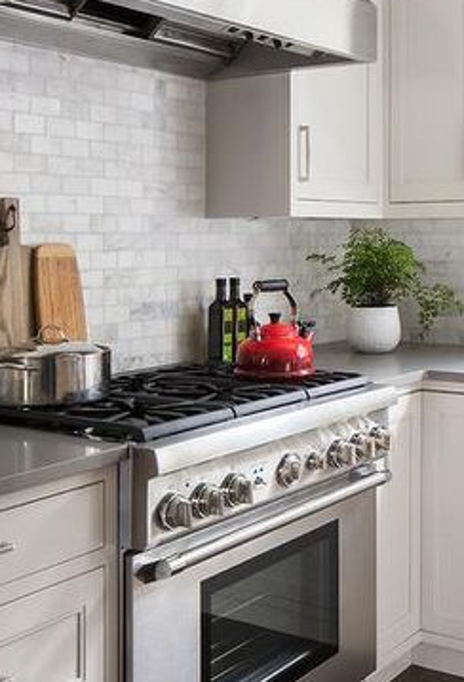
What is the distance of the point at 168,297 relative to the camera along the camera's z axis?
3.09 m

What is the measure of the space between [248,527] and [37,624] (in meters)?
0.58

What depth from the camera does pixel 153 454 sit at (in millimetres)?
2008

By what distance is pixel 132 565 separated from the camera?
205 cm

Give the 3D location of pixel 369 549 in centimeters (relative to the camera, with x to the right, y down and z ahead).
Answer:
(39, 58, 283)

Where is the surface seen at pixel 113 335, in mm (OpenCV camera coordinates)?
(-336, -18, 2908)

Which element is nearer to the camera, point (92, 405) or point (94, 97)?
point (92, 405)

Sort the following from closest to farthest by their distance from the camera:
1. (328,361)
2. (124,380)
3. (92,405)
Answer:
(92,405) < (124,380) < (328,361)

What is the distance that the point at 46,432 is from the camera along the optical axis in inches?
85.2

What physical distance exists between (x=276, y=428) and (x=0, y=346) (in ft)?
2.32

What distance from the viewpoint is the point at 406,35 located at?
3.41 m

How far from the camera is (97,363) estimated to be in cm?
239

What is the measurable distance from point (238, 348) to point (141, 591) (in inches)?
43.4

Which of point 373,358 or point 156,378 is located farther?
point 373,358

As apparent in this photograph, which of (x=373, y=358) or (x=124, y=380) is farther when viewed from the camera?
(x=373, y=358)

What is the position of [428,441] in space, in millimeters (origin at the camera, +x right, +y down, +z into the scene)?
(607, 310, 3091)

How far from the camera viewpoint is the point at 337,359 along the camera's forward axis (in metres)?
3.38

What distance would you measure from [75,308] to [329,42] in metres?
0.99

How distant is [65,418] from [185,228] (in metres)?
1.11

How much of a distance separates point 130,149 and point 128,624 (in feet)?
4.62

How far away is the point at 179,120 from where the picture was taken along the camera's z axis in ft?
10.1

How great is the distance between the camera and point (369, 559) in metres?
2.83

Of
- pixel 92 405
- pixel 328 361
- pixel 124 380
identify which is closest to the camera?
pixel 92 405
